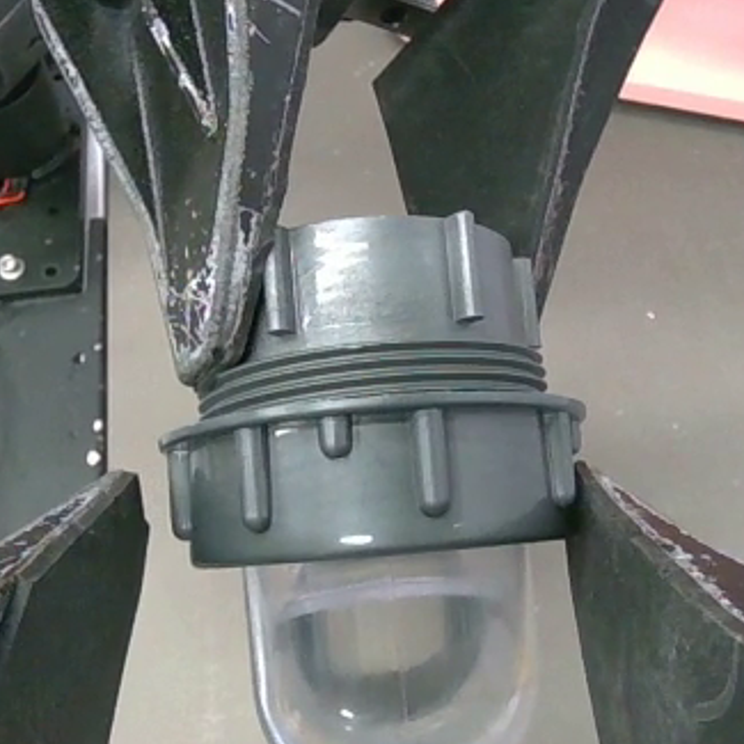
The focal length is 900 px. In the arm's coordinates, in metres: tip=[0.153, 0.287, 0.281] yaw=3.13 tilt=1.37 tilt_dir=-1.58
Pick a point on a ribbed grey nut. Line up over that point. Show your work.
Ribbed grey nut: at (388, 420)
Going straight down, the gripper lands at: (357, 490)
Error right in the image ≈ 0.004 m
Error up in the image ≈ -0.003 m
Image right, in the arm's axes = (cos(yaw), sin(yaw)) = (cos(3.13), sin(3.13)) = (-1.000, 0.012)
Image up, in the arm's axes = (-sin(yaw), cos(yaw)) = (-0.012, -1.000)
Move = error right · image right + error up · image up = 0.004 · (-1.000, 0.012) + (-0.003) · (-0.012, -1.000) = (-0.004, 0.003) m
Target = tip + move = (0.153, 0.287) + (-0.004, 0.003) = (0.149, 0.290) m
Length of the move = √((-0.004)² + 0.003²) = 0.005 m
Lined up before moving (within 0.02 m)? 0.005 < 0.02, so yes
